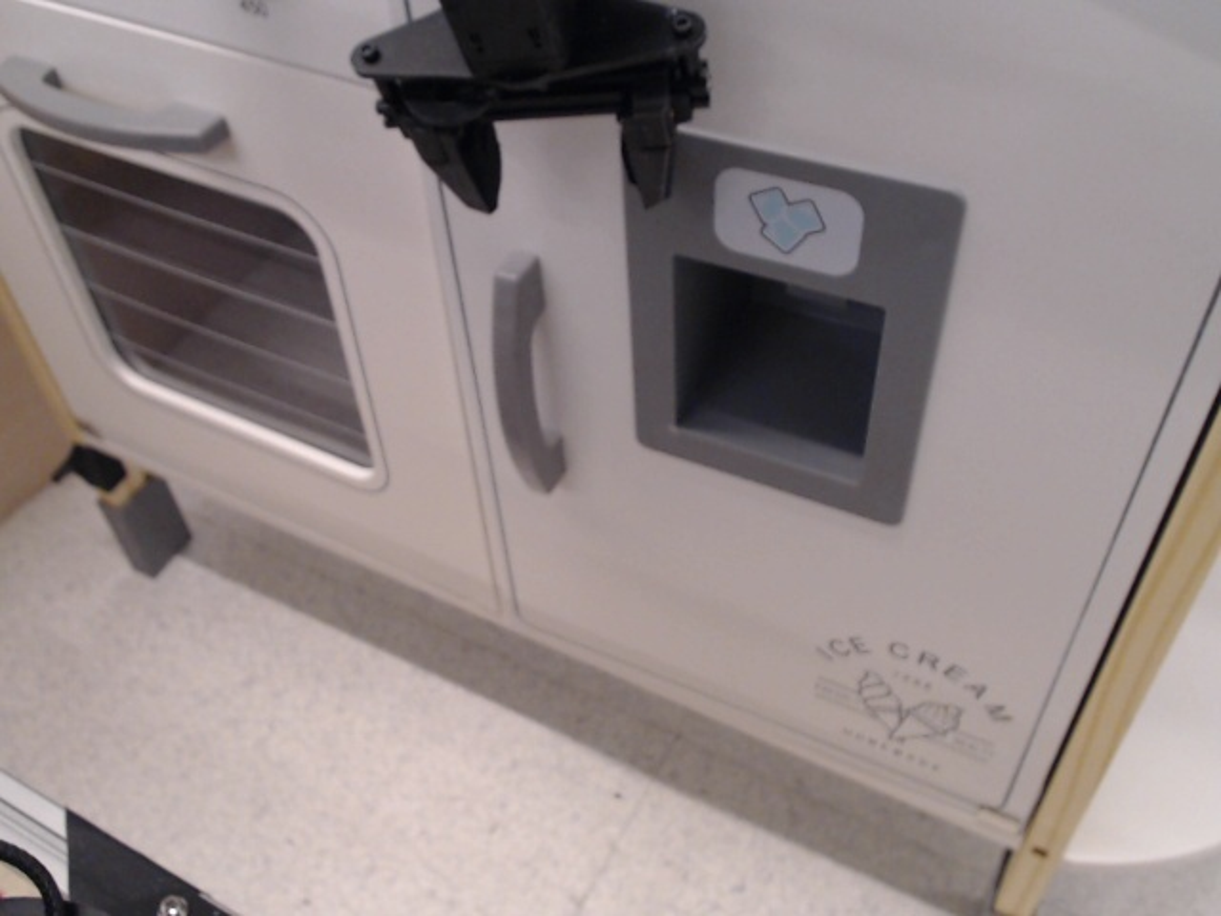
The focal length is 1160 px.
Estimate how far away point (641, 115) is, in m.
0.333
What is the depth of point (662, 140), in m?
0.342
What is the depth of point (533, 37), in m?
0.311
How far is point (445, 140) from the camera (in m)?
0.352
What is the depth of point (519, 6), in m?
0.300
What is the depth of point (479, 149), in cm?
37.8
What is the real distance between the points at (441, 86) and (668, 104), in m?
0.071
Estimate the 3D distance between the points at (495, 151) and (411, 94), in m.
0.052
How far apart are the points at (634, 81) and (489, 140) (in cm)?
7.3
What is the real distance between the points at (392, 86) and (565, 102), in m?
0.053
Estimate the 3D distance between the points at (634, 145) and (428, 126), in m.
0.062
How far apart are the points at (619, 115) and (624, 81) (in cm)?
1.2
